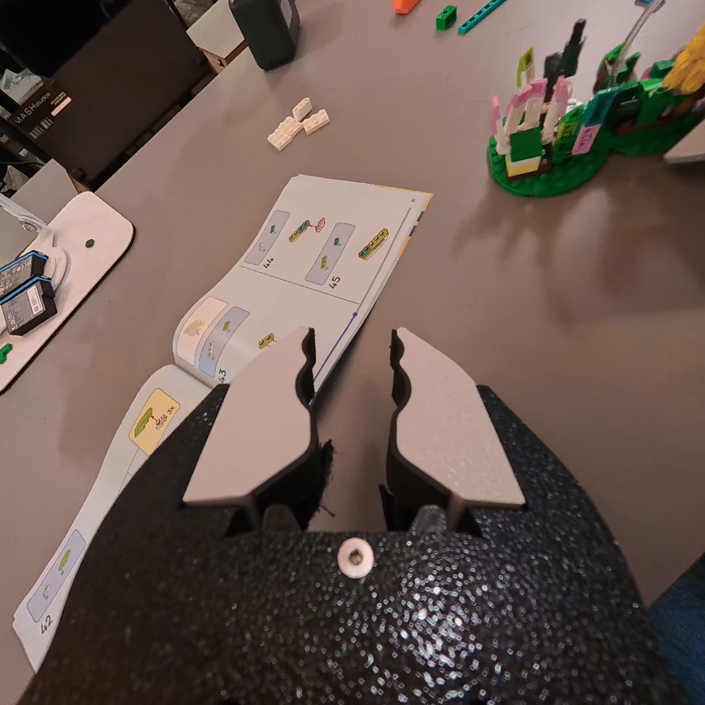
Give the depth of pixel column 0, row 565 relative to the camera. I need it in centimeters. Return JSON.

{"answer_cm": 22.0}

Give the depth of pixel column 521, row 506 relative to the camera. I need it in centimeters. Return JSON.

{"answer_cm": 6.1}

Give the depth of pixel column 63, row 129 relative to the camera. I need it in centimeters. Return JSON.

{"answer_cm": 39.9}

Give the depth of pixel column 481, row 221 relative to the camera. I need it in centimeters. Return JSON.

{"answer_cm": 19.2}

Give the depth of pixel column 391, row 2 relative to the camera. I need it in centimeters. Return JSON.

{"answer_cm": 28.8}

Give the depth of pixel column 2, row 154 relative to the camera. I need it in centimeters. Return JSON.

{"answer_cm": 131.3}

